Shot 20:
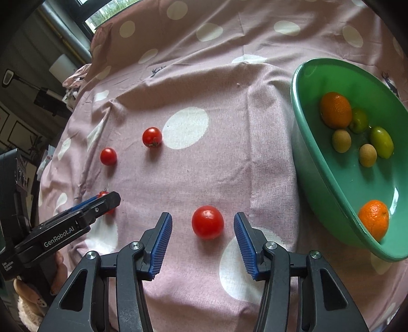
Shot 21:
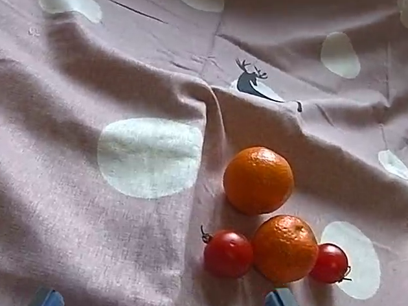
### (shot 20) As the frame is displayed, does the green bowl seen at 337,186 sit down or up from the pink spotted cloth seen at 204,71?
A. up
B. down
B.

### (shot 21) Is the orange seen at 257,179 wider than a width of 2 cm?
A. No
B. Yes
B.

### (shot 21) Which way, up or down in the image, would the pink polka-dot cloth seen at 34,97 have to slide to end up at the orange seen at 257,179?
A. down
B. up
A.

